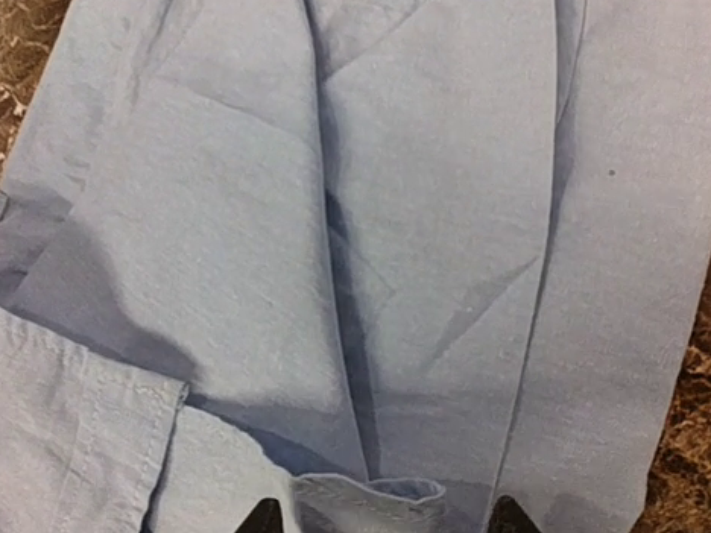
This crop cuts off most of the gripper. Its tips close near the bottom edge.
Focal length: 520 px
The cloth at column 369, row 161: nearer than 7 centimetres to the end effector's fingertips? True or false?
false
